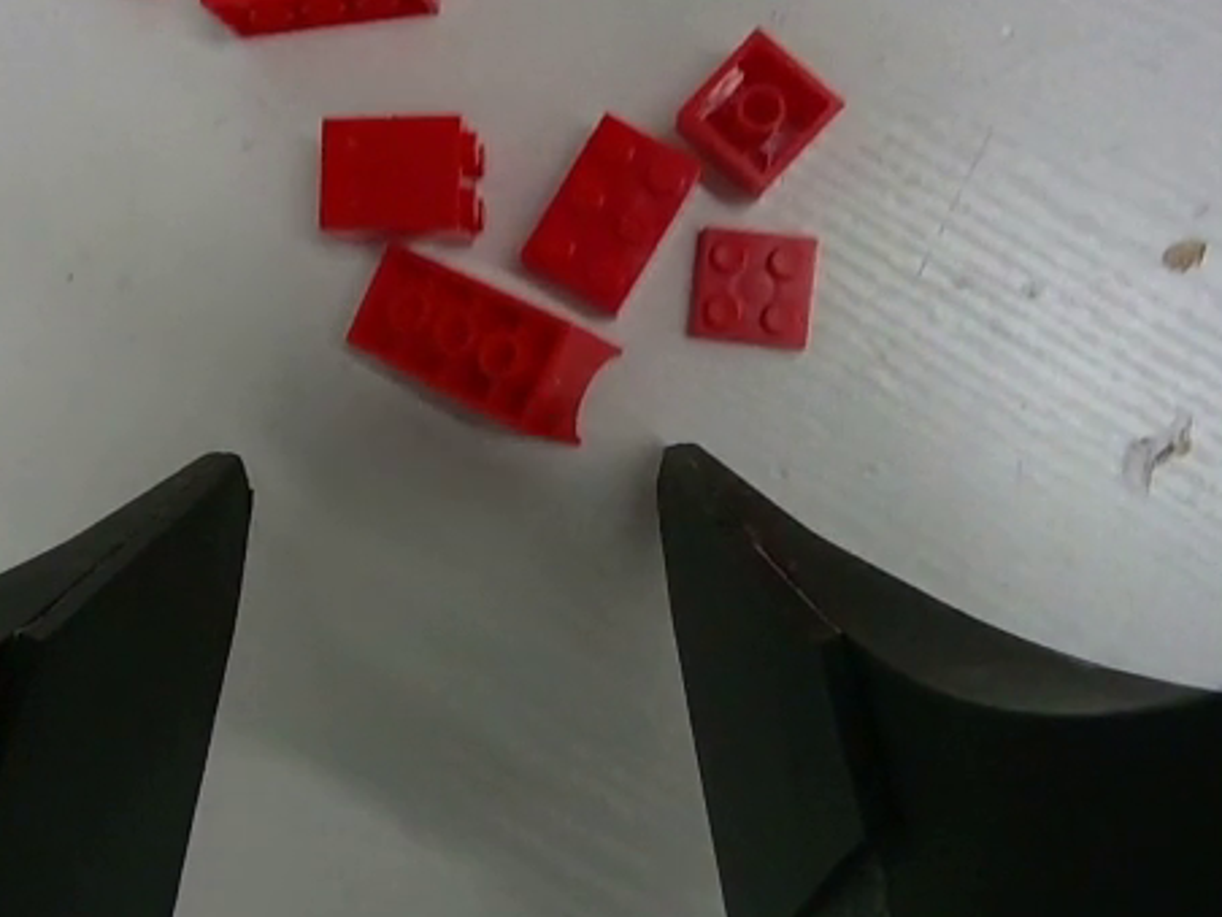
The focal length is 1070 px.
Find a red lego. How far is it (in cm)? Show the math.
Location: (439, 325)
Opposite edges: (365, 294), (583, 395)
Apparent size = sqrt((583 - 365)^2 + (395 - 294)^2) = 240 px
True size: about 3.4 cm
Distance = focal length * true size / apparent size = 1070 * 3.4 / 240 = 15.2 cm
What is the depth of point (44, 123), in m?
0.168
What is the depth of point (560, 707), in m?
0.154
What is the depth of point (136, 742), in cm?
10.2
